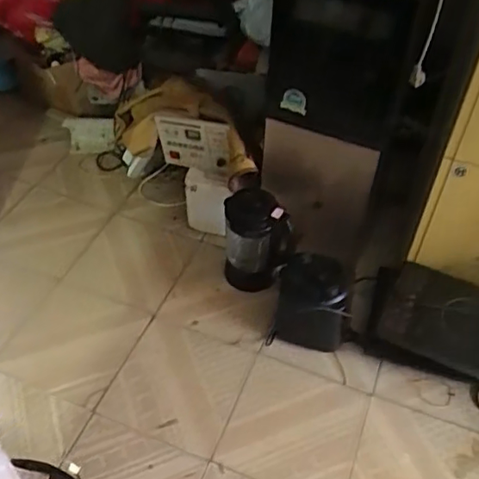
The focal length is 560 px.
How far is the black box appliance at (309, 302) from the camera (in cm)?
136.6
